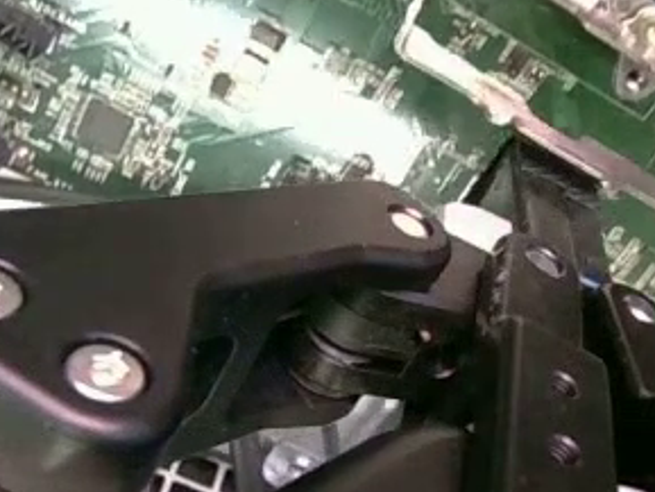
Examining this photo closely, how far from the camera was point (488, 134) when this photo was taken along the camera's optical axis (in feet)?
0.698

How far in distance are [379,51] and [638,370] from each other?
11.6cm

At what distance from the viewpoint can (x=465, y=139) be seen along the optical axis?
0.214 meters

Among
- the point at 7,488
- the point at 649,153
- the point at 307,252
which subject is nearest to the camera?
the point at 7,488

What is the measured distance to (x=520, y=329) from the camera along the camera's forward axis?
101 mm

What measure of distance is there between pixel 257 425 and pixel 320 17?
120 millimetres

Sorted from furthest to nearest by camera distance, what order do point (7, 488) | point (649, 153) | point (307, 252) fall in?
point (649, 153), point (307, 252), point (7, 488)

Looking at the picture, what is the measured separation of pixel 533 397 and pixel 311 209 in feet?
0.121

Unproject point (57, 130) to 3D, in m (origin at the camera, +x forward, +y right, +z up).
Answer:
(0.226, -0.063, 0.028)

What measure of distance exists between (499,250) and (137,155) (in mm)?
123

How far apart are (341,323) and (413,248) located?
0.042 feet

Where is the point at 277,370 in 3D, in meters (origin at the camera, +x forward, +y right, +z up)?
(0.114, -0.006, -0.016)

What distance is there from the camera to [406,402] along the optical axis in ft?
0.389

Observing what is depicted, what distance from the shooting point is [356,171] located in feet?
0.725

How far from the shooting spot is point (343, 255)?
0.105 m

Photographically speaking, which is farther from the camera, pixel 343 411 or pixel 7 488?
pixel 343 411

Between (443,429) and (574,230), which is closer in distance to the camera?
(443,429)

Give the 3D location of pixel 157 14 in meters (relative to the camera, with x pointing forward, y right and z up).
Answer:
(0.210, -0.037, 0.052)

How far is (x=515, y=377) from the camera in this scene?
0.091 meters

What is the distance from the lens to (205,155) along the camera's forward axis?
0.224 meters

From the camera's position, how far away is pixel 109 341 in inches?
3.10

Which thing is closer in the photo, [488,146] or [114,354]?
[114,354]

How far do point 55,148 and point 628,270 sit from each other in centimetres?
14.5
